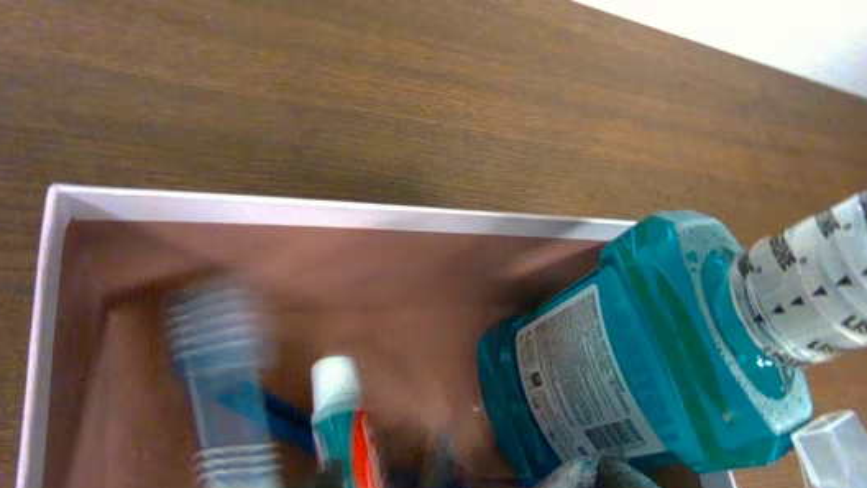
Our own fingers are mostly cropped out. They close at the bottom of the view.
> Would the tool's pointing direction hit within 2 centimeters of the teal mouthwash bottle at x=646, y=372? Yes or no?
no
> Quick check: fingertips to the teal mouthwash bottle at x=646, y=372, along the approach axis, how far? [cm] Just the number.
6.6
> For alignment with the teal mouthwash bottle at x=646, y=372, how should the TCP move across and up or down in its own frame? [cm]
right 5.3 and down 2.0
